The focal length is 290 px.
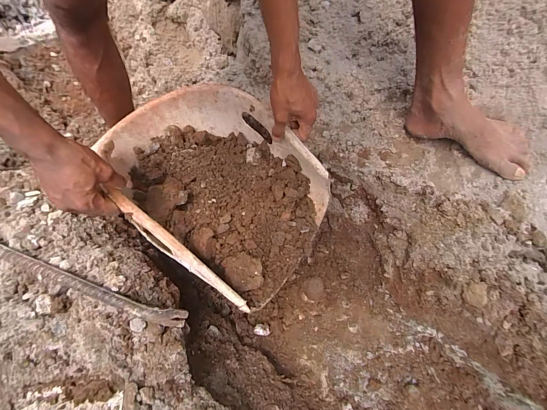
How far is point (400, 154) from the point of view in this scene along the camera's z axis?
0.605 metres

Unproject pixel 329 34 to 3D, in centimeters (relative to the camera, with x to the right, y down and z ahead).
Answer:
(12.5, -38.2, 63.7)

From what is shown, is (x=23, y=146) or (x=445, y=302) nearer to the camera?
(x=23, y=146)

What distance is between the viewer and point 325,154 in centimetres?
64.8

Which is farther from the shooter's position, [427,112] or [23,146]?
[427,112]

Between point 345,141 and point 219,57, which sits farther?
point 219,57

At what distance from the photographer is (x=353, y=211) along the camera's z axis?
669 millimetres

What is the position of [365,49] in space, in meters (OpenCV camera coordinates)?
(0.207, -0.347, 0.637)

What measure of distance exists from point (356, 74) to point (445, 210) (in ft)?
1.158

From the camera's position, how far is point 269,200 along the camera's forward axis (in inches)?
20.96

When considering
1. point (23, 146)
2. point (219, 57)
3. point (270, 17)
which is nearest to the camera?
point (23, 146)

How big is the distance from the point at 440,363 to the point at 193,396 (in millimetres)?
508

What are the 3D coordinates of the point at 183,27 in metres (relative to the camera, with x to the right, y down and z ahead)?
(-0.324, -0.642, 1.030)

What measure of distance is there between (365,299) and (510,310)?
0.882 feet

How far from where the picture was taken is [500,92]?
21.54 inches

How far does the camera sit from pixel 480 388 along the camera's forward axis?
22.99 inches

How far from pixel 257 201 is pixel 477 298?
44.9 cm

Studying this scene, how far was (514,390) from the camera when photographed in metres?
0.553

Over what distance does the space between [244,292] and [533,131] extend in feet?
1.980

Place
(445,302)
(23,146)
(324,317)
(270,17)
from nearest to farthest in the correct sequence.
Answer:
(23,146) → (270,17) → (445,302) → (324,317)

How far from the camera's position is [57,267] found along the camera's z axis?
1.503ft

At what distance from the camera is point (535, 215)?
0.522m

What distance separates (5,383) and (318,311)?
53.7 cm
